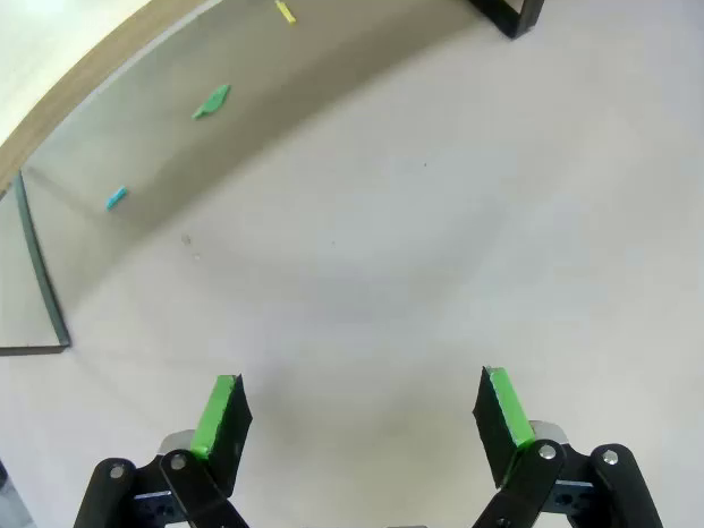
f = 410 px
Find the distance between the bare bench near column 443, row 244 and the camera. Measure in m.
around 0.234 m
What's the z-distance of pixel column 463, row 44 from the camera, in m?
around 0.245 m
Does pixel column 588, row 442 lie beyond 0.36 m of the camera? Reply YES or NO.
NO
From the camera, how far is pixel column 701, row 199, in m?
around 0.212 m
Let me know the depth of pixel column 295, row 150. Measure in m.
around 0.252 m
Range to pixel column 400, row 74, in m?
around 0.249 m
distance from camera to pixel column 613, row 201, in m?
around 0.222 m
